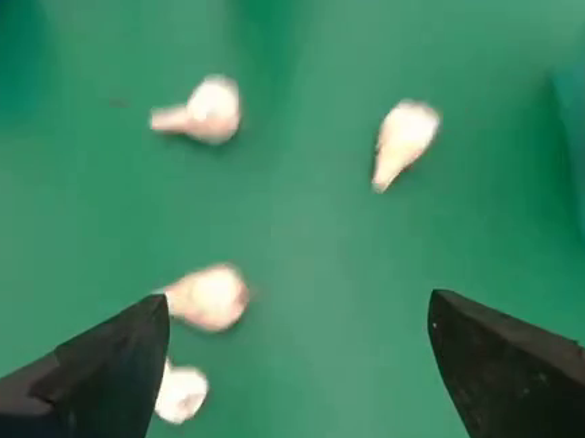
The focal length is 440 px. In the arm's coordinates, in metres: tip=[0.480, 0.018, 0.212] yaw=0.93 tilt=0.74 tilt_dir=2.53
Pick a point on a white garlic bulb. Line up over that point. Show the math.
White garlic bulb: pixel (205, 119)
Where the gripper would land: (272, 379)
Offset right in the image ≈ -0.048 m
Offset up in the image ≈ 0.184 m
Image right, in the arm's axes = (cos(yaw), sin(yaw)) = (cos(0.93), sin(0.93)) = (0.598, 0.802)
Image up, in the arm's axes = (-sin(yaw), cos(yaw)) = (-0.802, 0.598)
Move = offset right * image right + offset up * image up = -0.048 * (0.598, 0.802) + 0.184 * (-0.802, 0.598) = (-0.176, 0.072) m
Target = tip + move = (0.480, 0.018) + (-0.176, 0.072) = (0.304, 0.090) m
Distance to move = sqrt((-0.176)^2 + 0.072^2) = 0.190 m
Lined up already (within 0.02 m)? 0.190 >= 0.02, so no
